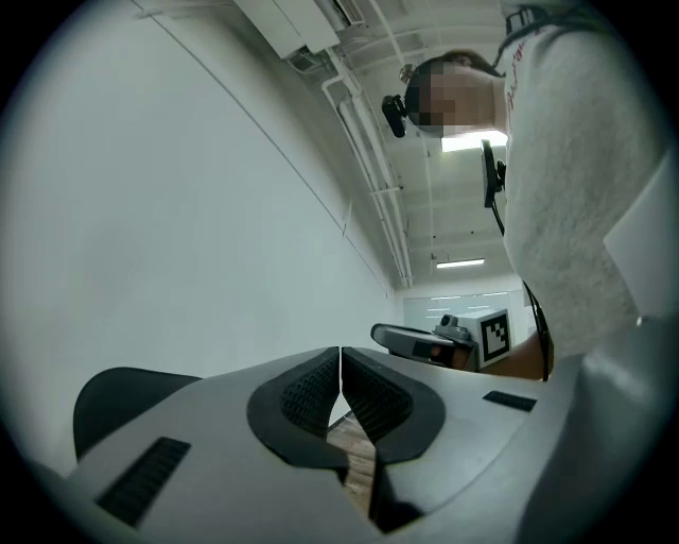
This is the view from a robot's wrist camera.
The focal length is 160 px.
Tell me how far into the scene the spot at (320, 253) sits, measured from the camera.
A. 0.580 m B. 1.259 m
B.
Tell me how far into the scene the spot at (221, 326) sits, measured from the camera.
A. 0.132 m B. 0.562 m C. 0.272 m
B.
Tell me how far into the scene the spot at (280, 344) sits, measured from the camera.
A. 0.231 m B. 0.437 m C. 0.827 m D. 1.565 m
C.
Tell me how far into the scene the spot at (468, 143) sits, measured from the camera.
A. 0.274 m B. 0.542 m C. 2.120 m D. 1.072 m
D.
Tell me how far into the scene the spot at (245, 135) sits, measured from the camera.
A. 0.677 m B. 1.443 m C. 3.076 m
A.
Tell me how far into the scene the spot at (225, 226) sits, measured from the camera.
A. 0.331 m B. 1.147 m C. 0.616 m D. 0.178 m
C.
